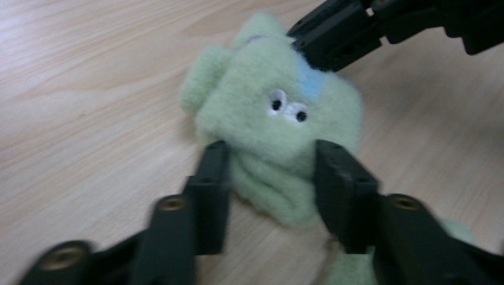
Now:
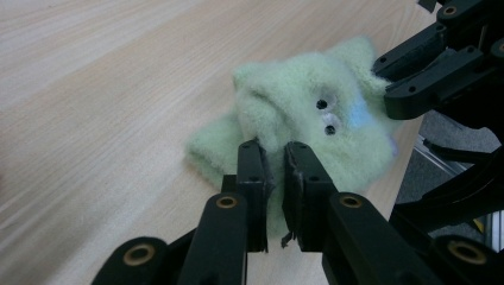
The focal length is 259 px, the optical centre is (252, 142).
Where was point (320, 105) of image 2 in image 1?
moved
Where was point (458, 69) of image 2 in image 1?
moved
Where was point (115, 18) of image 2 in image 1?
[160, 128]
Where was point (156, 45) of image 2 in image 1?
hidden
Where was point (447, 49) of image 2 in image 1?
moved
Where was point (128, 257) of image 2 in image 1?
on the gripper
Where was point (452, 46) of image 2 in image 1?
moved
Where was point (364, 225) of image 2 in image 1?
on the gripper
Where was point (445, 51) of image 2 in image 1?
moved
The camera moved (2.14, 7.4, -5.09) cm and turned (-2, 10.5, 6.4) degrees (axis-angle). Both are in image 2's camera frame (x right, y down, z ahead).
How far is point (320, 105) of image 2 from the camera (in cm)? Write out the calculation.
Match in image 1: it moved, so can't triangulate
Depth ≈ 11.0 cm
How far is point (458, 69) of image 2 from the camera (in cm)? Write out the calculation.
Match in image 1: it moved, so can't triangulate
Depth ≈ 11.2 cm
